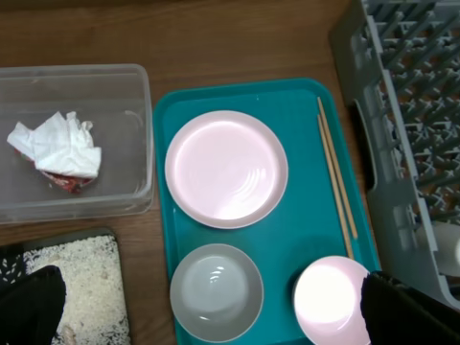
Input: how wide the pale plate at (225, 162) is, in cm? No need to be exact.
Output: 18 cm
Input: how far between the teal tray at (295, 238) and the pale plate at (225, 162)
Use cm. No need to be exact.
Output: 16 cm
